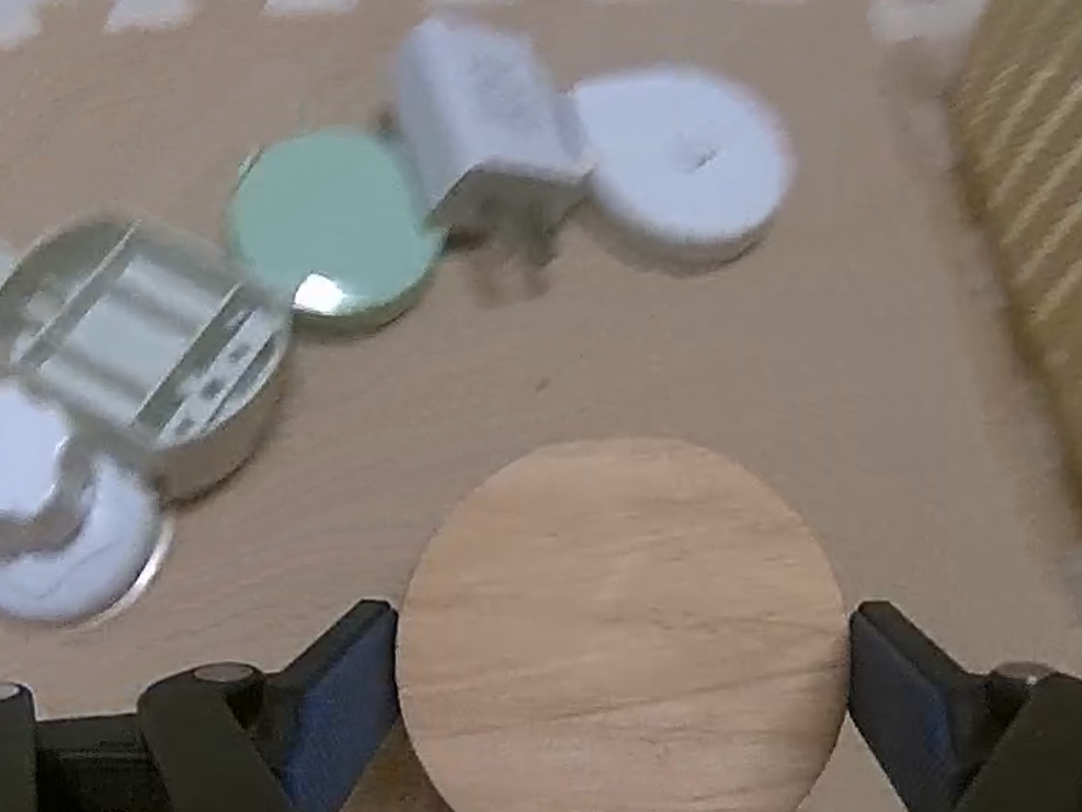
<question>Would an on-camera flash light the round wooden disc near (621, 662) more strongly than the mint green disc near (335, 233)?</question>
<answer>yes</answer>
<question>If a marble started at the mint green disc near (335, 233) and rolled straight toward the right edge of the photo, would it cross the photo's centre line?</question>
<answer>yes</answer>
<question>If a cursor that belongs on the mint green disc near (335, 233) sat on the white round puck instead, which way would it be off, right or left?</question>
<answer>right</answer>
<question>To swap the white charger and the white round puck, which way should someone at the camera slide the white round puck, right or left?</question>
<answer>left</answer>
